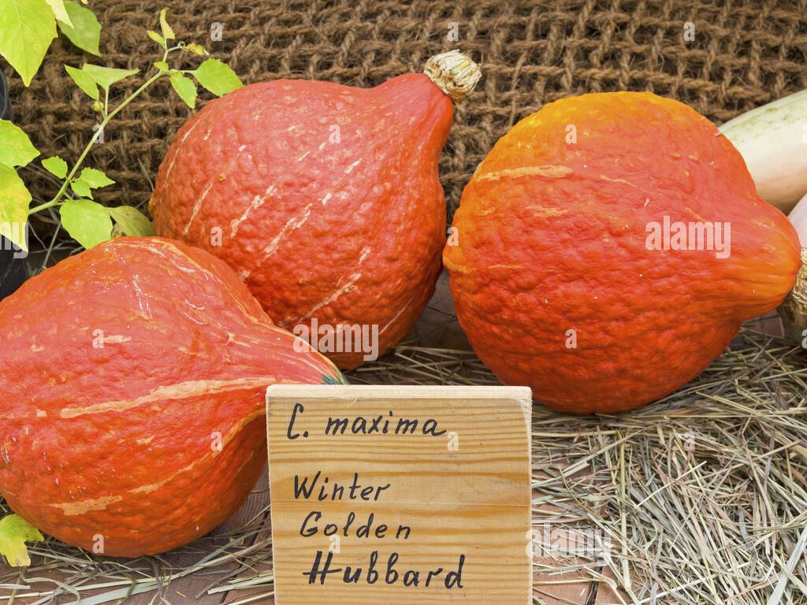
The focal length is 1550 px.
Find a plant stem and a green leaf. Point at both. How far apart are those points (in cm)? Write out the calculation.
Plant stem: at (94, 142), depth: about 116.4 cm
Green leaf: at (4, 196), depth: about 95.6 cm
Difference in the image plane: about 6.9 cm
Depth difference = 116.4 - 95.6 = 20.8 cm
Straight-line distance = sqrt(difference in the image plane^2 + depth difference^2) = sqrt(6.9^2 + 20.8^2) = 21.9 cm
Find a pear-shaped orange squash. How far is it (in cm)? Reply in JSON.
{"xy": [127, 395], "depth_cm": 93.2}
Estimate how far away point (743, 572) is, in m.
0.97
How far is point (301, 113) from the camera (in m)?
1.08
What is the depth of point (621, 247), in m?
1.01
